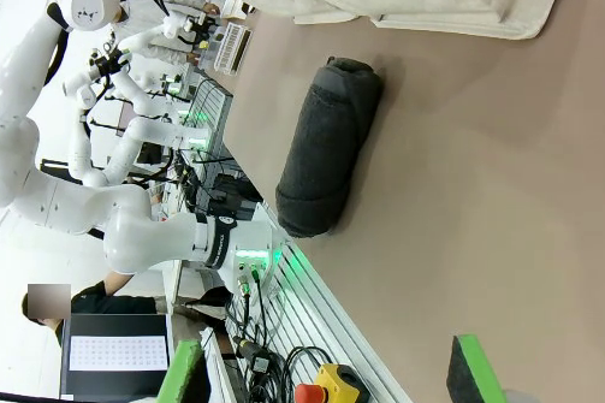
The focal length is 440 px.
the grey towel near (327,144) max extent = 21.2 centimeters
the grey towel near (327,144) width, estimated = 7.7 centimeters
